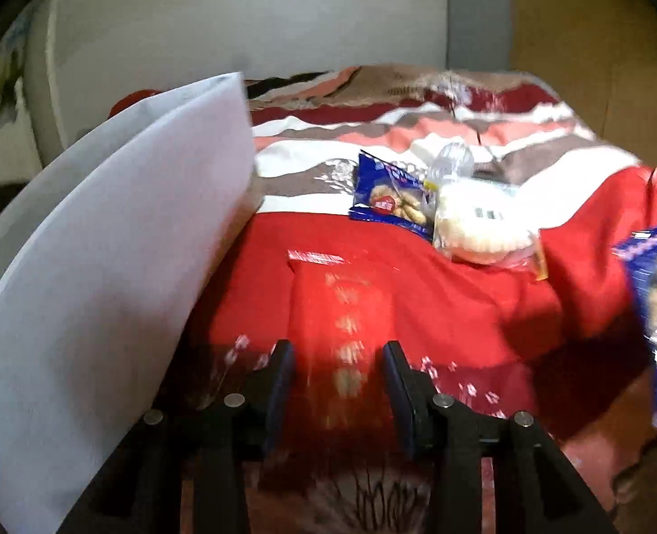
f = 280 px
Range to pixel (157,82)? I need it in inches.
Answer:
31.1 in.
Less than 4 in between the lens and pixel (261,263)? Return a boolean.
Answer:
False
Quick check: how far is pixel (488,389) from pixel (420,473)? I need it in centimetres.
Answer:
6.2 cm.
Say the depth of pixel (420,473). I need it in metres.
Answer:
0.101 m.
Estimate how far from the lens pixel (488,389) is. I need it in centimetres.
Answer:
12.7 cm.
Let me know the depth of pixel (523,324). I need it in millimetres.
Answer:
150 mm.
